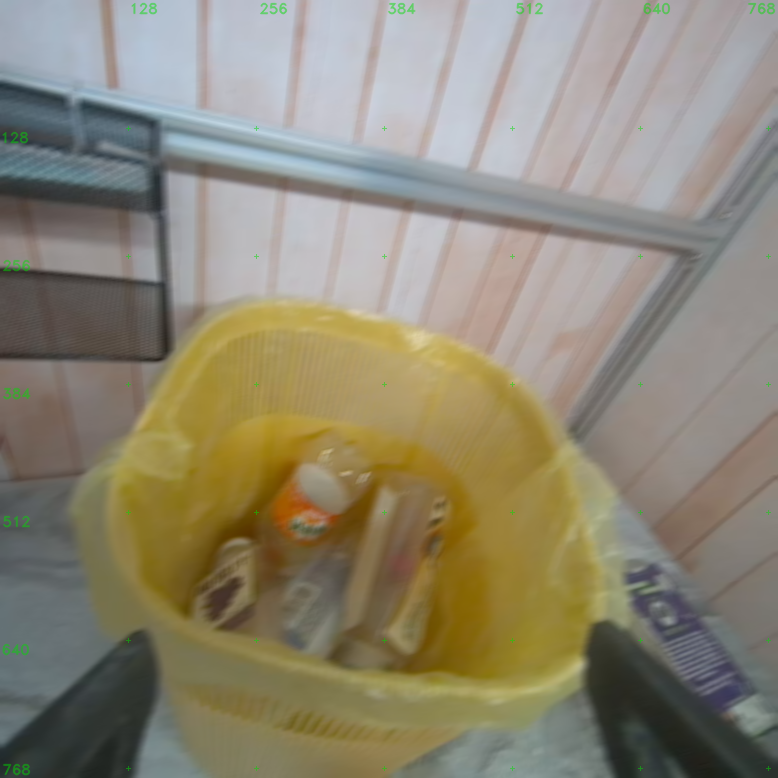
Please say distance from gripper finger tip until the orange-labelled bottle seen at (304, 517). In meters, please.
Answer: 0.293 meters
